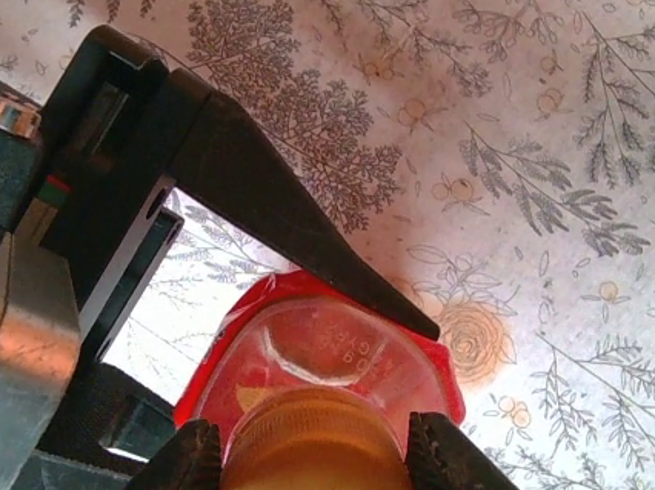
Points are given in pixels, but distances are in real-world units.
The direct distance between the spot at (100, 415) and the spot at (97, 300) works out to 5.1 cm.
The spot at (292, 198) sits 12.7 cm from the camera.
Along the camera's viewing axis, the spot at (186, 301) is 30.5 cm out.
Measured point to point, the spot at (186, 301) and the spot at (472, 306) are 14.5 cm apart.
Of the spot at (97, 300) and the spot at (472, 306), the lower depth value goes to the spot at (97, 300).
